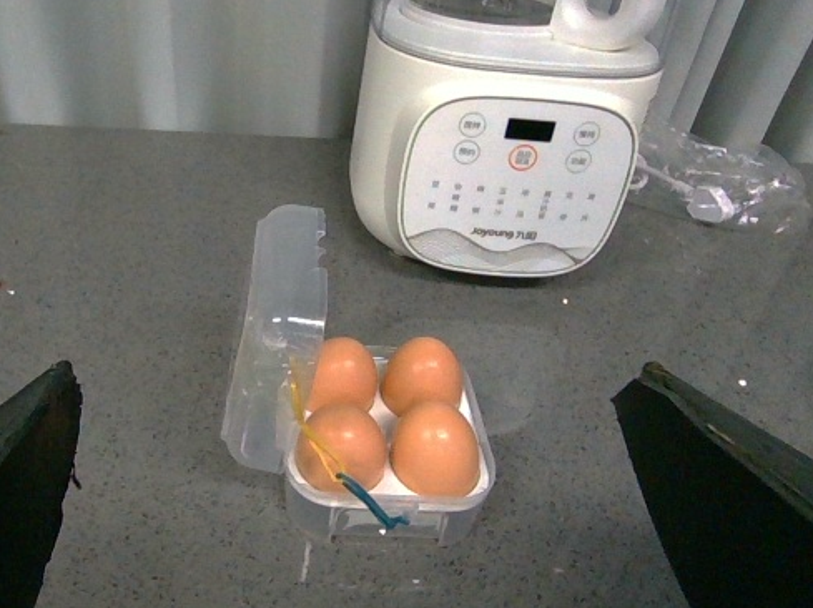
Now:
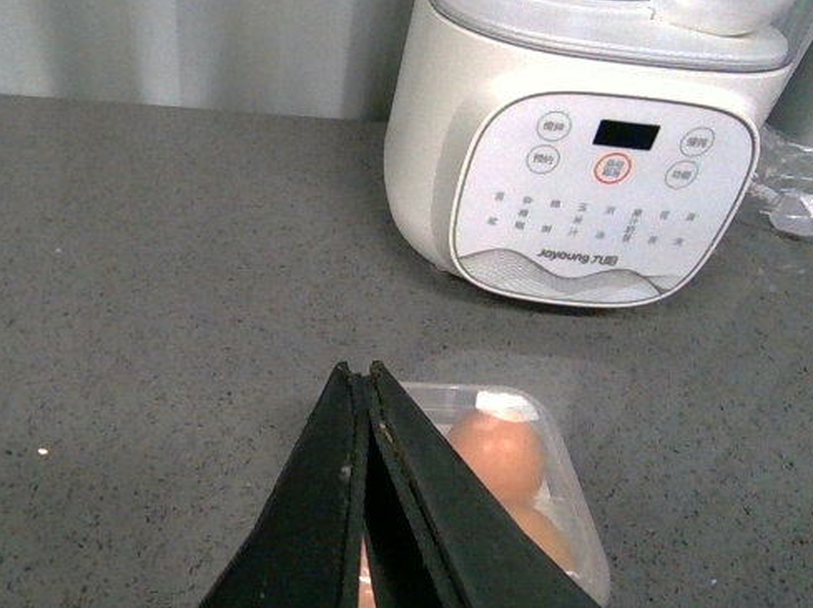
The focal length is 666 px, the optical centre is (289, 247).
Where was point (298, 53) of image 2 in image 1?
[279, 81]
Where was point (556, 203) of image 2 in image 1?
[481, 188]
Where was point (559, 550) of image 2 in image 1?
[461, 426]
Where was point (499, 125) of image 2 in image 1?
[430, 125]
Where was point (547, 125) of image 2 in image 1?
[467, 124]
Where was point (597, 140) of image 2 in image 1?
[508, 135]
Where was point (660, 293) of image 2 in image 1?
[576, 263]
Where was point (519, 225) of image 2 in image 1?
[453, 207]
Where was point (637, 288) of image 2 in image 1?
[556, 259]
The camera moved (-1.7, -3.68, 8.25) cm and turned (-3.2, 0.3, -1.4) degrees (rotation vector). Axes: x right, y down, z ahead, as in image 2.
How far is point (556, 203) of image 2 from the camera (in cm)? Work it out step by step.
Match in image 1: (481, 188)
Lens distortion: small
Corrected for the turn = (481, 188) rotated by (3.2, -0.3, 1.4) degrees = (480, 155)
Parallax in x = 480 - 556 = -76 px
Pixels from centre = 480 - 289 = 191 px
Depth = (focal length * move right - pixels from centre * move ahead) / parallax = (666 * (-1.7) - 191 * 8.25) / (-76) = (-1132.2 - 1575.75) / (-76) = -2707.95 / (-76) = 35.6 cm
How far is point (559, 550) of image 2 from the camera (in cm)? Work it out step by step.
Match in image 1: (461, 426)
Lens distortion: small
Corrected for the turn = (461, 426) rotated by (3.2, -0.3, 1.4) degrees = (451, 390)
Parallax in y = 390 - 550 = -160 px
Pixels from centre = 390 - 247 = 143 px
Depth = (focal length * move down - pixels from centre * move ahead) / parallax = (666 * (-3.68) - 143 * 8.25) / (-160) = (-2450.88 - 1179.75) / (-160) = -3630.63 / (-160) = 22.7 cm
